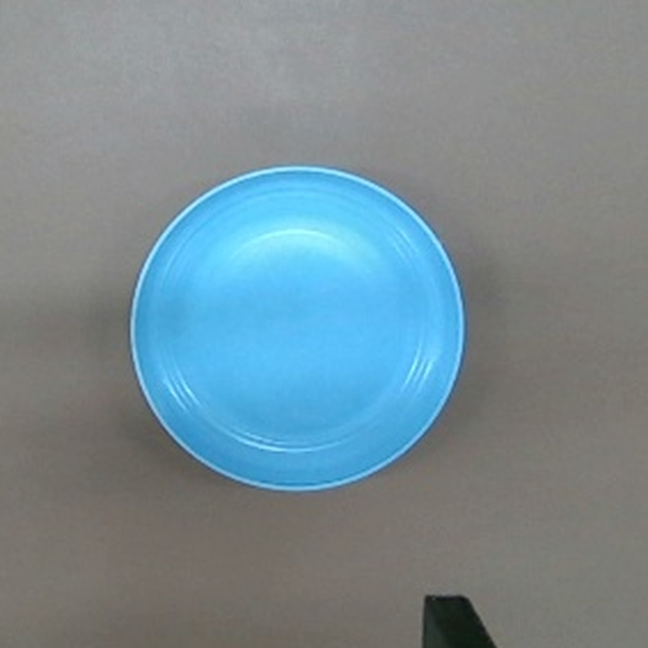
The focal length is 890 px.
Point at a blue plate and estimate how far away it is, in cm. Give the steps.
Position in the image: (296, 310)
Edges: (131, 328), (463, 328)
Size in the image = 463 - 131 = 332 px
Actual size ≈ 19.7 cm
Distance = focal length × actual size / size in the image = 890 × 19.7 / 332 = 52.8 cm
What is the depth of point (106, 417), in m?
0.563
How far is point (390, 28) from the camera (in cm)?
52.4
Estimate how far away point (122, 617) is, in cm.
58.2
